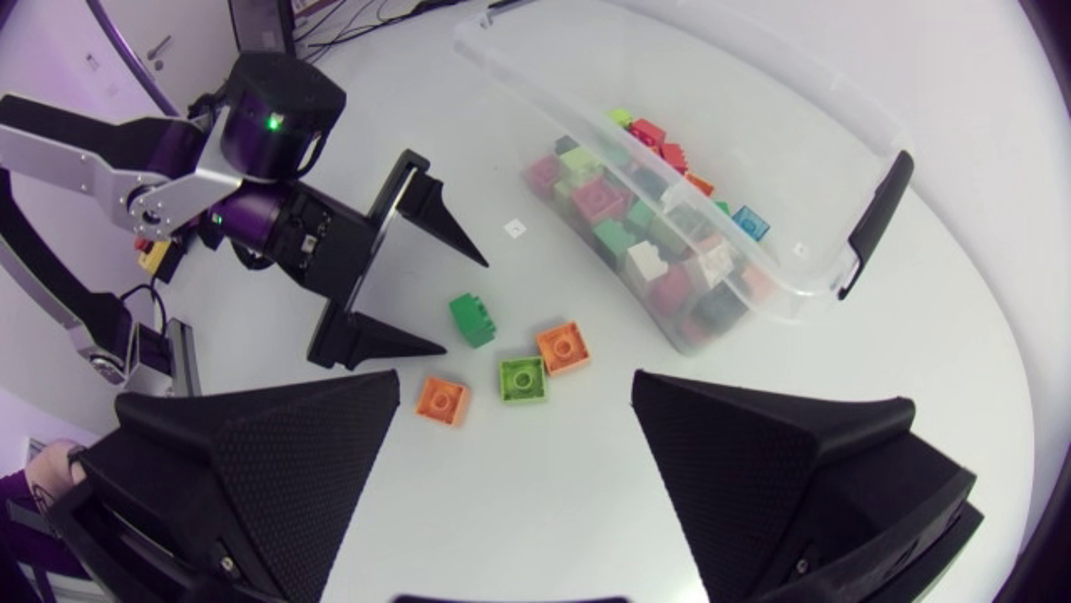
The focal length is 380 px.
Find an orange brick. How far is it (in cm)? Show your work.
Location: (563, 349)
Edge pixels: (556, 327), (570, 368)
Apparent span = sqrt((570 - 556)^2 + (368 - 327)^2) = 43 px
Actual span: about 3.3 cm
Distance from the camera = focal length * actual span / apparent span = 380 * 3.3 / 43 = 29.2 cm
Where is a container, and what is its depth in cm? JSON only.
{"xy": [630, 69], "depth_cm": 32.1}
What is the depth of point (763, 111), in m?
0.226
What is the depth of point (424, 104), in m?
0.481
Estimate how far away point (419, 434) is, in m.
0.278
